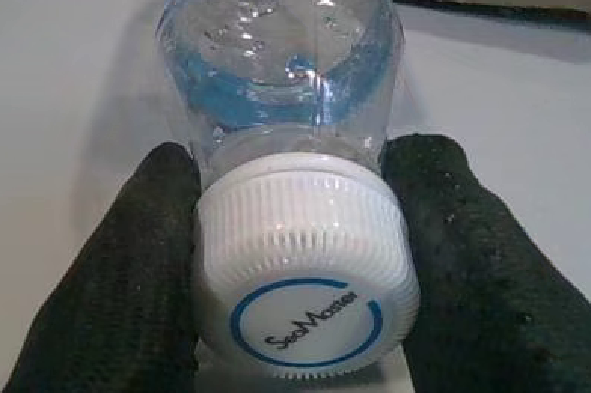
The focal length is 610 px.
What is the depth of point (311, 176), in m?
0.078
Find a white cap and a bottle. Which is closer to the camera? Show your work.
White cap: at (305, 283), depth ≈ 7.3 cm
Bottle: at (278, 33), depth ≈ 10.8 cm
Compare the depths: 7.3 < 10.8
Closer to the camera: white cap
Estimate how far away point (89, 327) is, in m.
0.062
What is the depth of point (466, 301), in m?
0.066
